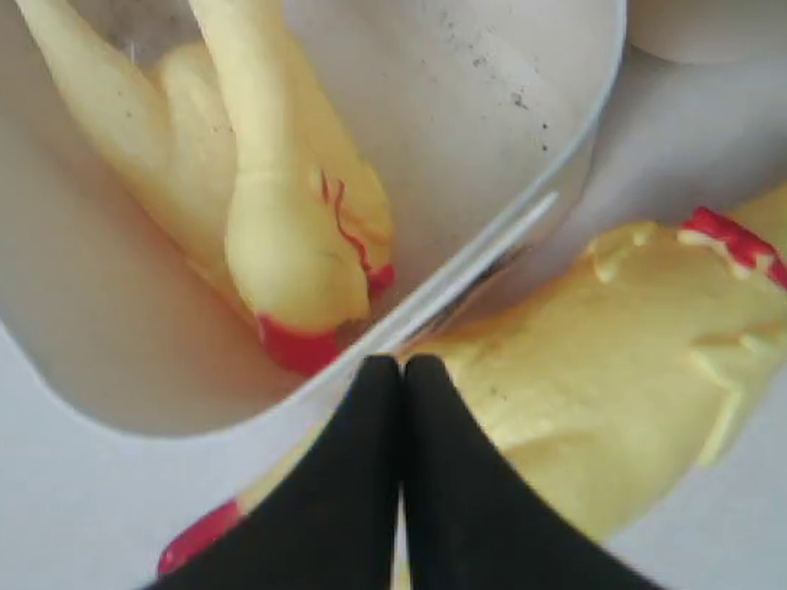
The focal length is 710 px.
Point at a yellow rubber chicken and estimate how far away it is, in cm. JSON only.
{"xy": [226, 138], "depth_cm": 24.8}
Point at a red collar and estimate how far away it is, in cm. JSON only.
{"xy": [744, 247], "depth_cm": 21.9}
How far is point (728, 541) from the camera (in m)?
0.258
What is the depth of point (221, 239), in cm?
25.5
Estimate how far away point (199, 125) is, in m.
0.250
